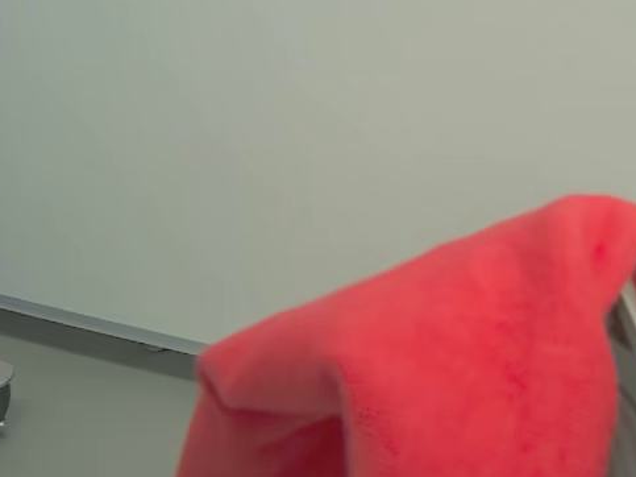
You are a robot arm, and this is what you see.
For this image, determine the depth of the spot at column 566, row 117. Tell me briefly. -> Around 60.3 centimeters.
For this image, determine the depth of the spot at column 11, row 210. Tell me briefly. -> Around 90.1 centimeters.
For this image, determine the depth of the spot at column 331, row 59. Tell me briefly. -> Around 67.3 centimeters.
For this image, determine the depth of the spot at column 631, row 0. Tell me briefly. -> Around 53.8 centimeters.
For this image, determine the depth of the spot at column 8, row 232. Tell me briefly. -> Around 91.8 centimeters.
For this image, determine the depth of the spot at column 290, row 227. Tell me briefly. -> Around 76.8 centimeters.
What distance is the spot at column 591, row 135 from the camera at? Tell me briefly. -> 59.9 centimeters.
What is the direct line distance between the spot at column 290, row 227 and the spot at column 11, row 210? Tell me briefly. -> Around 34.8 centimeters, point to point.
